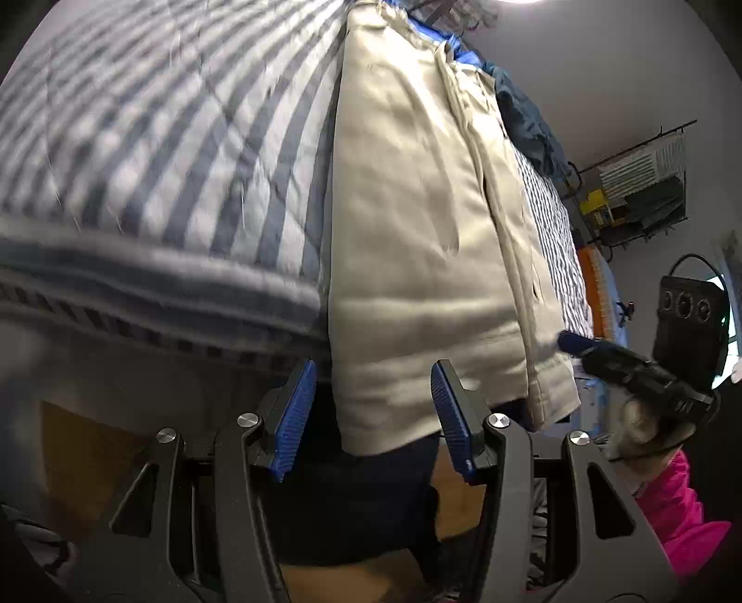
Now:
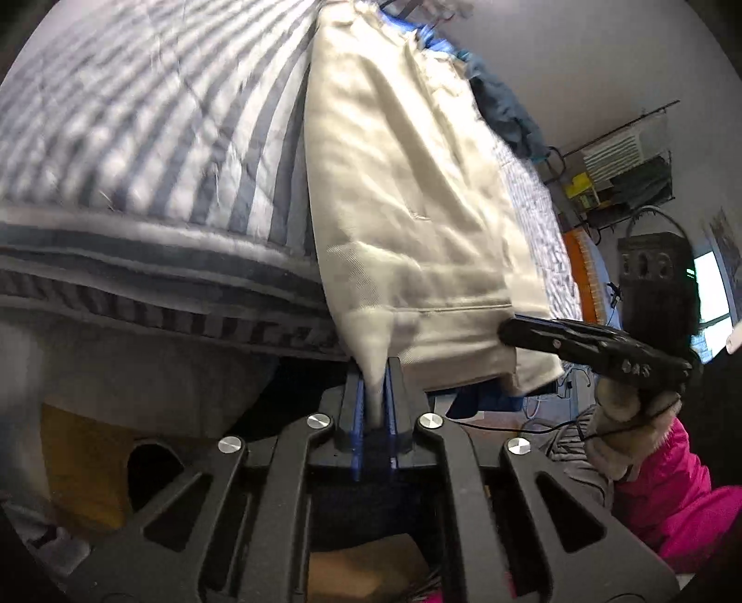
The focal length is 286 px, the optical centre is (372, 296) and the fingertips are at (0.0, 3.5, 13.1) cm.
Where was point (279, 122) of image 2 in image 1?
[310, 135]
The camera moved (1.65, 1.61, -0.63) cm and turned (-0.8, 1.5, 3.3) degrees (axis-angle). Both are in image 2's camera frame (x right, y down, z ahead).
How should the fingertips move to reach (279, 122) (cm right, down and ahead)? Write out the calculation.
Same point in image 1: (310, 135)
Lens distortion: too large to triangulate
Depth ≈ 14.0 cm
Right of the camera ≈ -5.5 cm
Down from the camera ≈ -10.3 cm
Offset = (right, down, depth) - fingertips = (-5.5, -10.3, 14.0) - (0.0, 3.5, 13.1) = (-5.5, -13.8, 0.9) cm
Between the fingers? no
